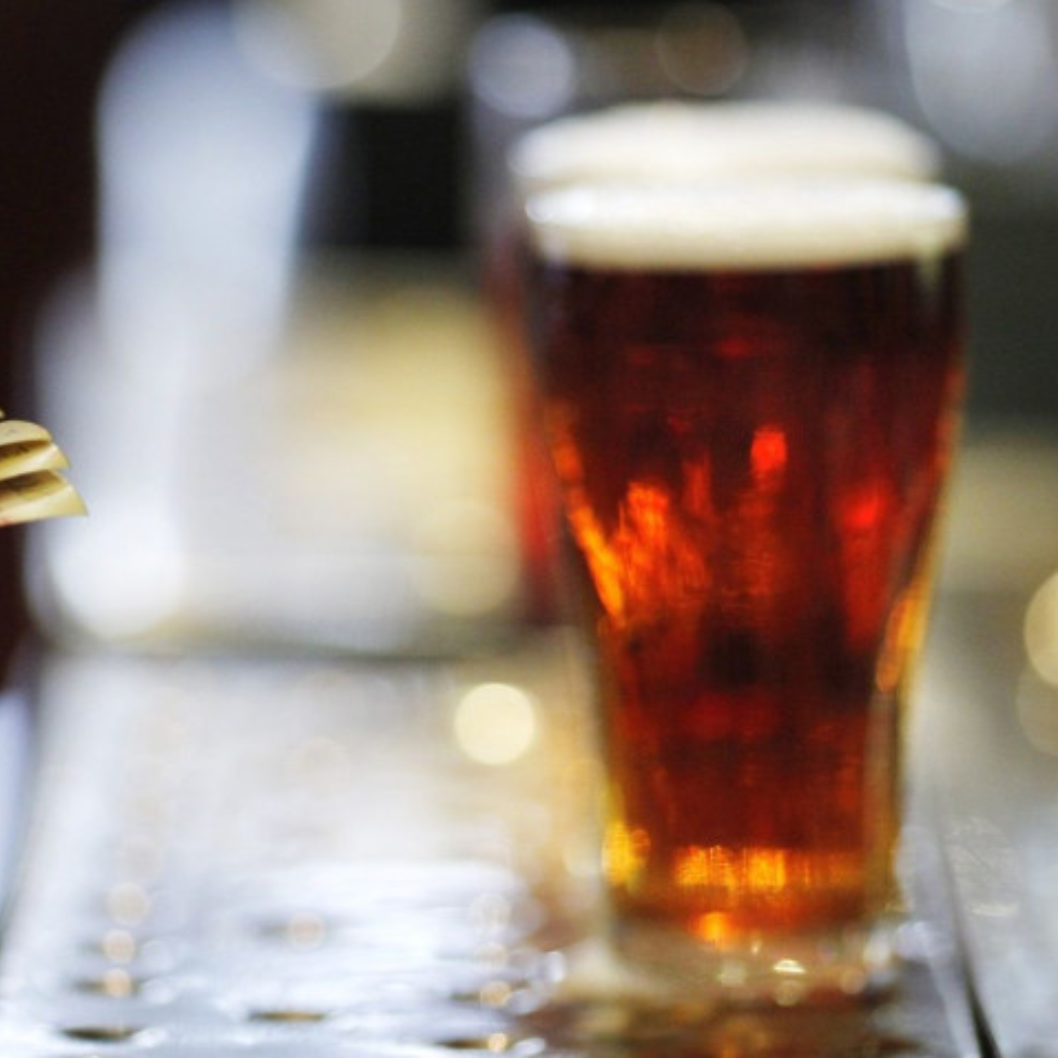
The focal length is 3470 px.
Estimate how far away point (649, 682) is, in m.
0.682
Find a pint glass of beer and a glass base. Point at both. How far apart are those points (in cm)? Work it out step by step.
Pint glass of beer: at (753, 543), depth ≈ 66.1 cm
Glass base: at (764, 963), depth ≈ 65.7 cm
Gap across the image ≈ 8.0 cm
Depth gap = 66.1 - 65.7 = 0.4 cm
Straight-line distance = sqrt(gap across the image^2 + depth gap^2) = sqrt(8.0^2 + 0.4^2) = 8.0 cm
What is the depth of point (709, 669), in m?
0.673
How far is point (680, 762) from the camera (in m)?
0.681
